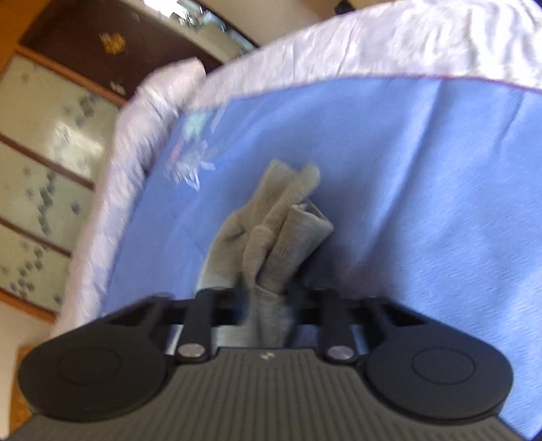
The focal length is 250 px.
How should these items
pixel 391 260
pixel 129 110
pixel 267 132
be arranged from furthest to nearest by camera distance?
1. pixel 129 110
2. pixel 267 132
3. pixel 391 260

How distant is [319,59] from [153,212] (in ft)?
1.461

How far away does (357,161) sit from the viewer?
180 mm

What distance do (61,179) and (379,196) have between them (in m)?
2.174

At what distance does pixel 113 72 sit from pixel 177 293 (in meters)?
2.285

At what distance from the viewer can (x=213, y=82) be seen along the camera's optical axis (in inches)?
23.83

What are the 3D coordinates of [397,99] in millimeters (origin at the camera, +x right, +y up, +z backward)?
(105, 96, -169)

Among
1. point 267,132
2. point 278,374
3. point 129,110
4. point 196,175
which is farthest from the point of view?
point 129,110

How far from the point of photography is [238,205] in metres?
0.280

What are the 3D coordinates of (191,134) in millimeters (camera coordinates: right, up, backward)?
(-166, 186, -521)

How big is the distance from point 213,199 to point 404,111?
0.819 ft

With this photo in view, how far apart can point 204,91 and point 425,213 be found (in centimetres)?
65.4

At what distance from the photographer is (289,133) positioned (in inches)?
10.07

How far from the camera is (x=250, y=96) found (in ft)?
1.218

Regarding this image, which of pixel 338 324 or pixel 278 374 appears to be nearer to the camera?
pixel 278 374

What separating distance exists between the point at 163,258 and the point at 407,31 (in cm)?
46.2

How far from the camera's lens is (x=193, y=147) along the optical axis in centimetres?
47.1

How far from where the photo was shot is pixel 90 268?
64.1 cm

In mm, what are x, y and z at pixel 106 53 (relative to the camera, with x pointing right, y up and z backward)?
(-1430, 1478, -1566)

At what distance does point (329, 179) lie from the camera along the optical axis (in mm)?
194

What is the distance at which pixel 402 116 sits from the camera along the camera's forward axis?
0.528 ft

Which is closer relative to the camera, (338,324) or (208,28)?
(338,324)

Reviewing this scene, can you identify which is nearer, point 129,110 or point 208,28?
point 129,110
